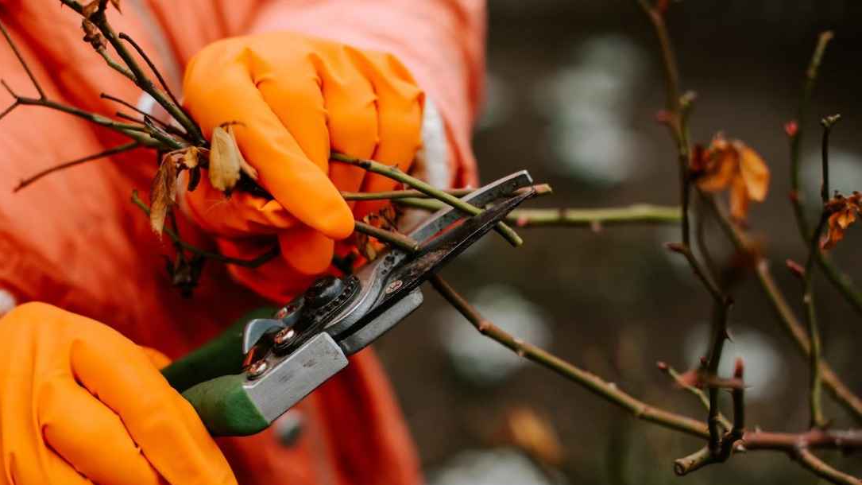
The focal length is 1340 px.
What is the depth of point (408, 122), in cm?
47.7
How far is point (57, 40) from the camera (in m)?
0.49
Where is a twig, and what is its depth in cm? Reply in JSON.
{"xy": [808, 278], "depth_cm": 46.7}
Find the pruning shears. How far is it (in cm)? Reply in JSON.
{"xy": [327, 320], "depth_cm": 43.4}
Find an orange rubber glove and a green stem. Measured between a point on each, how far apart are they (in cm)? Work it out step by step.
Orange rubber glove: at (76, 440), depth ≈ 43.8 cm
Green stem: at (568, 367), depth ≈ 46.1 cm
Difference across the image ≈ 16.6 cm
Depth difference = 46.1 − 43.8 = 2.3 cm
Straight-line distance = √(difference across the image² + depth difference²) = √(16.6² + 2.3²) = 16.8 cm
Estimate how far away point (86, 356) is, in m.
0.45
